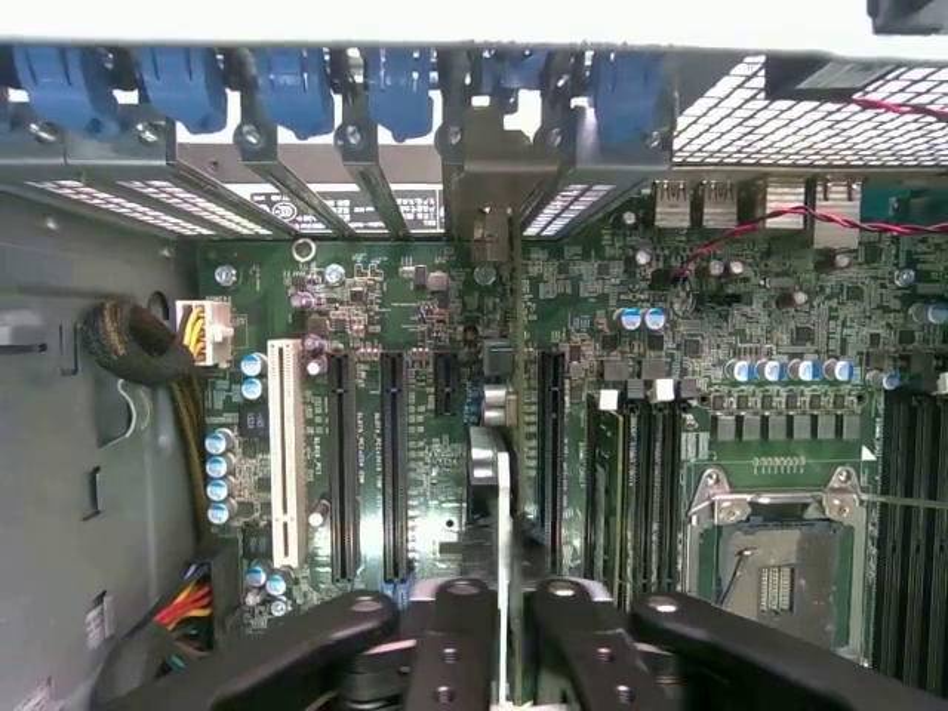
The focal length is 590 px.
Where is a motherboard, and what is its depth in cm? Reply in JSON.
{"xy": [696, 418], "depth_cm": 23.3}
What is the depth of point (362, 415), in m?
0.228
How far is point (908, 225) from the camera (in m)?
0.228
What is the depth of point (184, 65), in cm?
10.0
